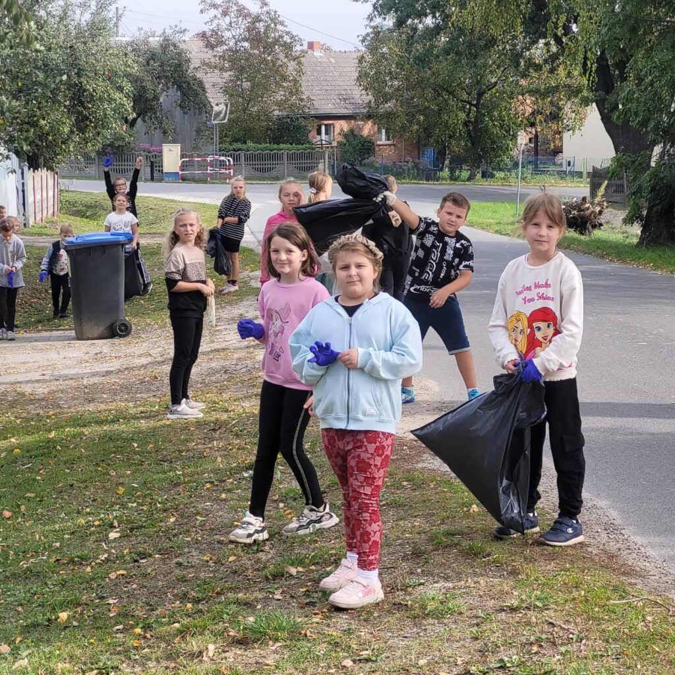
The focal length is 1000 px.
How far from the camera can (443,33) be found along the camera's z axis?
37.2 meters

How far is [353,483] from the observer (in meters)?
4.36

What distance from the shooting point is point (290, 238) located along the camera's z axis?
5.14 m

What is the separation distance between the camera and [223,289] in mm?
16188

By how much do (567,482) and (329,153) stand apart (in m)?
52.2

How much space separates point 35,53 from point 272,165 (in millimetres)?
36612

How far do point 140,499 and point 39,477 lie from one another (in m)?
1.21

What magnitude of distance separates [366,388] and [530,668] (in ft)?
4.32

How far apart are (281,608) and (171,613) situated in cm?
53

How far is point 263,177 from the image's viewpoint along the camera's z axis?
51.8m

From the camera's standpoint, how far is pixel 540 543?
4.87 metres

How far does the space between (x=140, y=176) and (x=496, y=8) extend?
32.1 metres

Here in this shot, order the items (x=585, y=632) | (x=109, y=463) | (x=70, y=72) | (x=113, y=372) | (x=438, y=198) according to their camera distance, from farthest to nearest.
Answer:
(x=438, y=198), (x=70, y=72), (x=113, y=372), (x=109, y=463), (x=585, y=632)

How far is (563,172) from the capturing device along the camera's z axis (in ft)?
185

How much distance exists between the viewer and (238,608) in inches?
178

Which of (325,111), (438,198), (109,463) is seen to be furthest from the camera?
(325,111)

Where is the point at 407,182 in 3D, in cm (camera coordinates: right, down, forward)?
(356, -784, 5081)

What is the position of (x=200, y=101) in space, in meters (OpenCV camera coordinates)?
(-7.97, -13.67, 58.09)

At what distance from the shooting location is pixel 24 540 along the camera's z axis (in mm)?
6000

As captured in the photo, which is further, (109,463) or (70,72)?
(70,72)

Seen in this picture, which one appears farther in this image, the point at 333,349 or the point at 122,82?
the point at 122,82

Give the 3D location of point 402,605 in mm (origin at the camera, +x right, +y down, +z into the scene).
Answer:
(280, 1157, 4324)

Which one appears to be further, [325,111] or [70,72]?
[325,111]
